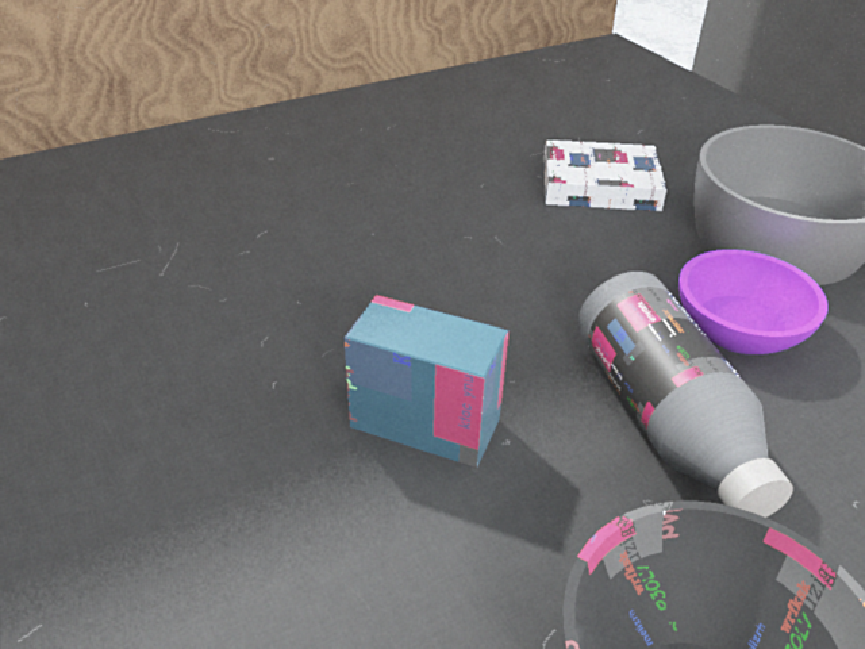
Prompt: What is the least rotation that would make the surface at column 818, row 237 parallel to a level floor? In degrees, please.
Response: 86

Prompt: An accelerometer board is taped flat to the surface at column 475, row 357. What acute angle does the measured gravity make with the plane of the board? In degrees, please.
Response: 90

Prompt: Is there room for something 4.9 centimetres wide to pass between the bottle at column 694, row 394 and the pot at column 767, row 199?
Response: Yep.

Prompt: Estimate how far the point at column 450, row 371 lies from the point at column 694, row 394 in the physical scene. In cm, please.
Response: 11.9

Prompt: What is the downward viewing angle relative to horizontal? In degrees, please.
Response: 40

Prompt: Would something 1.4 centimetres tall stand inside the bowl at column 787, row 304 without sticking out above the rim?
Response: Yep.

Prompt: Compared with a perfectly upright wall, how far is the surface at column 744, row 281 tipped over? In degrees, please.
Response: 34

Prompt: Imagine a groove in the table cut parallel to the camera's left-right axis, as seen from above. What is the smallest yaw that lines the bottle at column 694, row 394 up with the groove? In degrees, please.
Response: 74

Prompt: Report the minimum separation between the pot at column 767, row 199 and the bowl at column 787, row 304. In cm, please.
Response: 1.1

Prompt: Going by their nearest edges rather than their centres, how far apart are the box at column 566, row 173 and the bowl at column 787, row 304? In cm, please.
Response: 9.8

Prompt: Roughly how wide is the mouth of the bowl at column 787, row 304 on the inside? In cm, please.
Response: 7.7

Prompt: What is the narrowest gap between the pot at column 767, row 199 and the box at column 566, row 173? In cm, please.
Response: 2.1

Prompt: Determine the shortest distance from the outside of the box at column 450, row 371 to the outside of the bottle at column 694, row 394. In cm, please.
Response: 6.2

